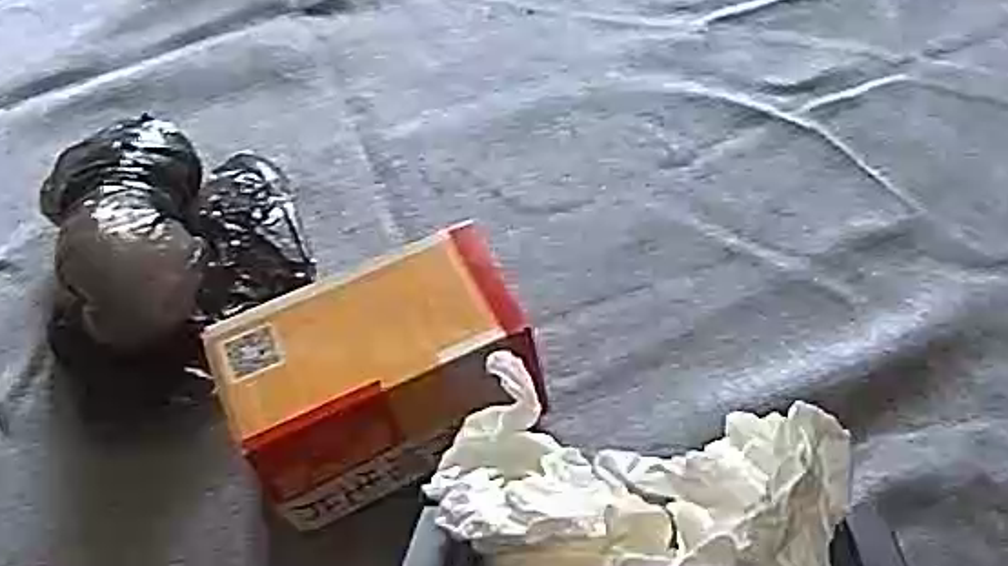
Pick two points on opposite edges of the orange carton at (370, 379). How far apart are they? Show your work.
Actual size: about 8.0 cm
Opposite edges: (236, 439), (520, 313)
Apparent size = sqrt((520 - 236)^2 + (439 - 313)^2) = 311 px
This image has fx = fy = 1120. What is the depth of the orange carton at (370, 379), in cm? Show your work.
Distance = focal length * actual size / apparent size = 1120 * 8.0 / 311 = 28.8 cm
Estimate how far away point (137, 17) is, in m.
0.49
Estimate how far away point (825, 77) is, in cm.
42.6
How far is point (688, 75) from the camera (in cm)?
43.0
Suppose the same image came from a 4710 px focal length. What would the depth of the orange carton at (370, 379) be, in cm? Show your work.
Distance = focal length * actual size / apparent size = 4710 * 8.0 / 311 = 121.2 cm
